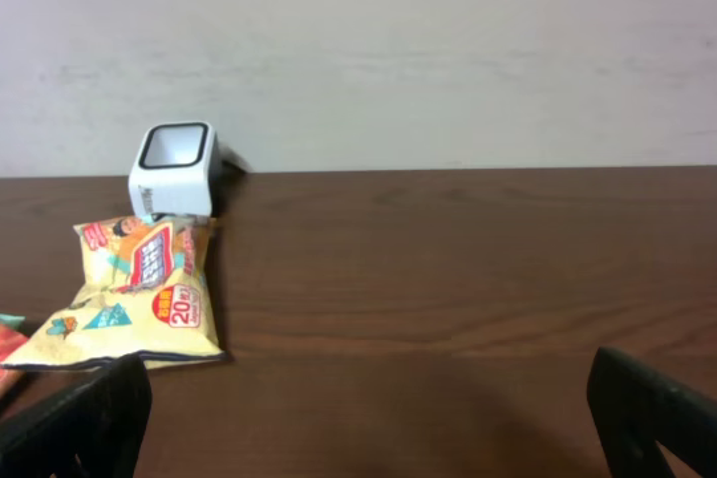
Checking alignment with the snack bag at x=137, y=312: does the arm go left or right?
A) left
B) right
A
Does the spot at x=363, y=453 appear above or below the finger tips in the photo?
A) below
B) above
A
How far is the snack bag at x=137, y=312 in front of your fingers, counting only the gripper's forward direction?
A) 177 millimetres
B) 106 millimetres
A
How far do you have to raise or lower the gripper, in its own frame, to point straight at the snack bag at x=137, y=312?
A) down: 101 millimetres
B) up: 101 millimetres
A
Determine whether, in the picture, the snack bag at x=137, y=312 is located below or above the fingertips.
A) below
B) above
B
